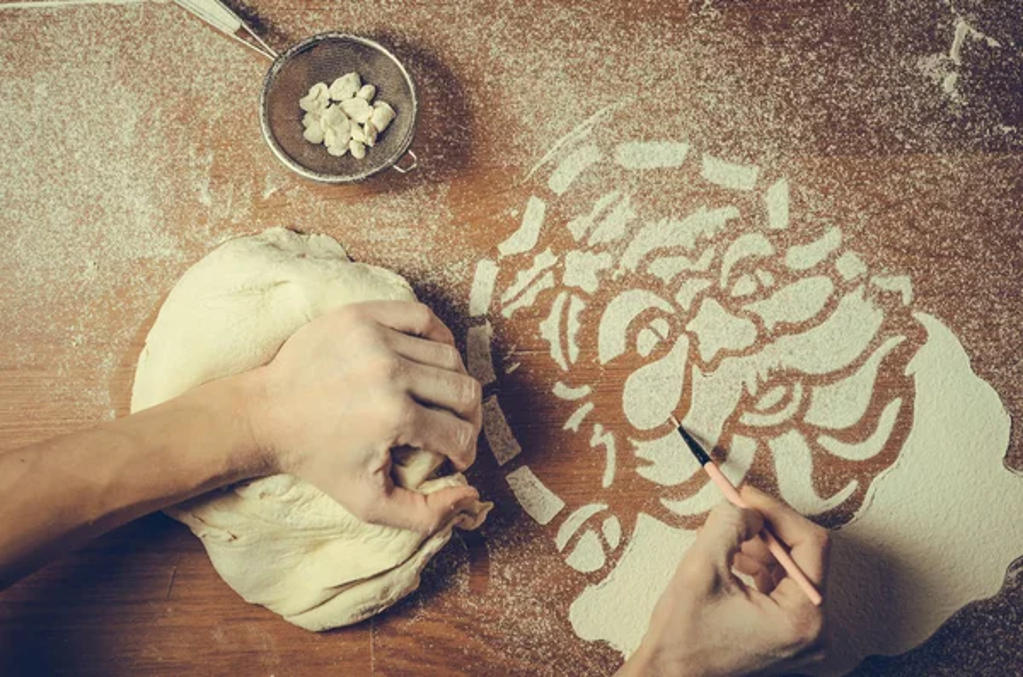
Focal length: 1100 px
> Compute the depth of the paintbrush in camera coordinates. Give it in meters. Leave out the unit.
0.603
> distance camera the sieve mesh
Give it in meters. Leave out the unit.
0.641
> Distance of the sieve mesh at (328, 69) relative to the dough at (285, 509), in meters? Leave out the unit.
0.255
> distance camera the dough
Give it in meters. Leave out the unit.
0.593
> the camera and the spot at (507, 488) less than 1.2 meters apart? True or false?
True
